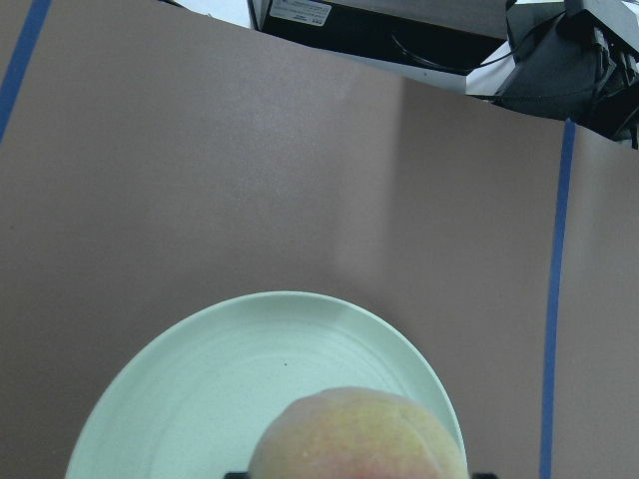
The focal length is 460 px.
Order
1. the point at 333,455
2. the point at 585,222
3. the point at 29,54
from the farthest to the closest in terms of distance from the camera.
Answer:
the point at 585,222, the point at 29,54, the point at 333,455

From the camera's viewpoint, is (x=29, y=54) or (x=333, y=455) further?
(x=29, y=54)

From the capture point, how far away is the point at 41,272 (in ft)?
0.881

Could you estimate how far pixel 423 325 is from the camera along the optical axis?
33.0cm

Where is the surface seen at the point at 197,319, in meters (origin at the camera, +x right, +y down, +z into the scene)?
(-0.069, 0.046, 0.258)

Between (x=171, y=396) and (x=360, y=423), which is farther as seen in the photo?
(x=171, y=396)

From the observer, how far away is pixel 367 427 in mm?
172

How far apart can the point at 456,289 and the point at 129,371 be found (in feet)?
0.746

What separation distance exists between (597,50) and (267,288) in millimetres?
430

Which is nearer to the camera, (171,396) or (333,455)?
(333,455)

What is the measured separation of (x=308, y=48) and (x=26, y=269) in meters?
0.240

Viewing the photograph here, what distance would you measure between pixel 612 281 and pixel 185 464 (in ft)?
1.168

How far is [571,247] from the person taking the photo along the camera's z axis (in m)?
0.378

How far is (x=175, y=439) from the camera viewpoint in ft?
0.873

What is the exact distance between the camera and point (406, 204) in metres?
0.343

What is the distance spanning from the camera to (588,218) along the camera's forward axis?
1.274 feet

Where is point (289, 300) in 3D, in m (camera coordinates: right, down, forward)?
(-0.019, 0.038, 0.281)

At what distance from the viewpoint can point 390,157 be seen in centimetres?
34.6

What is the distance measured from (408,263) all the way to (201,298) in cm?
14.8

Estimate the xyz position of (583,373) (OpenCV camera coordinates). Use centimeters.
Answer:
(20.7, 10.7, 36.0)

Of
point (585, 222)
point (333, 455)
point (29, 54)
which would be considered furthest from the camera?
point (585, 222)

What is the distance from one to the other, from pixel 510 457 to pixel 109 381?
277 mm

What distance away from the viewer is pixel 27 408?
25.5 centimetres
